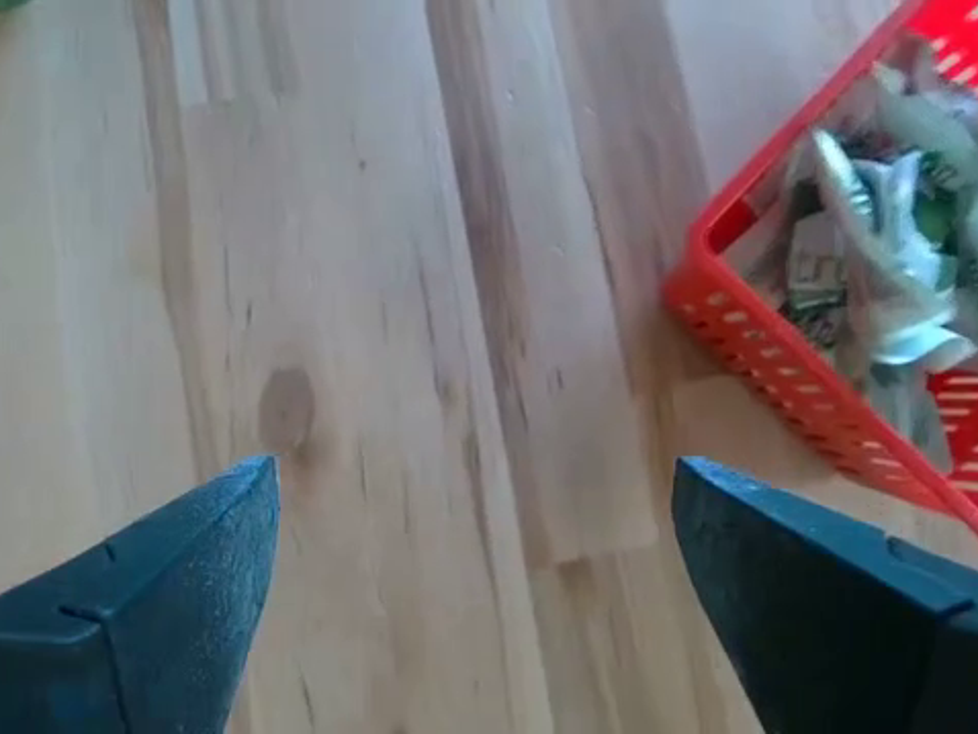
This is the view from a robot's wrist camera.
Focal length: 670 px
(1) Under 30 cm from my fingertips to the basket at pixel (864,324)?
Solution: yes
